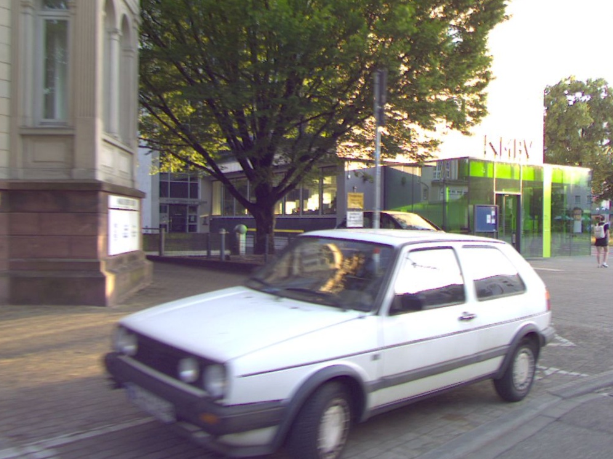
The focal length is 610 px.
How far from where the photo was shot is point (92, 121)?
9175 millimetres

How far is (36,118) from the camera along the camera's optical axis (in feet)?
31.1

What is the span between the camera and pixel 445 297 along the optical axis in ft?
16.0

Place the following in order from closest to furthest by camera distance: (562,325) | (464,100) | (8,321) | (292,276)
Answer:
(292,276) → (8,321) → (562,325) → (464,100)

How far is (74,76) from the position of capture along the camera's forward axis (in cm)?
920

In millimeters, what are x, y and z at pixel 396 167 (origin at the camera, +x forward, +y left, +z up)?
(27154, -3992, 2670)

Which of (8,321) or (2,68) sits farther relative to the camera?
(2,68)

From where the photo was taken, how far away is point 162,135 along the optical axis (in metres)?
19.8

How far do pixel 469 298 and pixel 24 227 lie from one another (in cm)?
700

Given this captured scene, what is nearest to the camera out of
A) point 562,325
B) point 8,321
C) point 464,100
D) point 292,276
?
point 292,276

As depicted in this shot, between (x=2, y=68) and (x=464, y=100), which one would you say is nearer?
(x=2, y=68)

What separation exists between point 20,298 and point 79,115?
2751 millimetres

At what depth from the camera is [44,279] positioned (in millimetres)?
8948

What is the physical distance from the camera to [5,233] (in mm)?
9053

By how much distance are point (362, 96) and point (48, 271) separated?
23.1 feet

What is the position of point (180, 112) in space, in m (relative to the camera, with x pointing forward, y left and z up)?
(18.78, 3.90, 3.48)

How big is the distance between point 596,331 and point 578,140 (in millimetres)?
58289

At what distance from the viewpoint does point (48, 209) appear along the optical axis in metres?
9.09

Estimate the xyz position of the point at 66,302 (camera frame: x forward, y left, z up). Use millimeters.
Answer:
(8957, 3527, -1023)

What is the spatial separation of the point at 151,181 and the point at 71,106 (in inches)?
1036

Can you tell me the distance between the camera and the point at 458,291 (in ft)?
16.0

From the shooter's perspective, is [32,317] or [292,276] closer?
[292,276]

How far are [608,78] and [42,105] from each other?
61790 mm
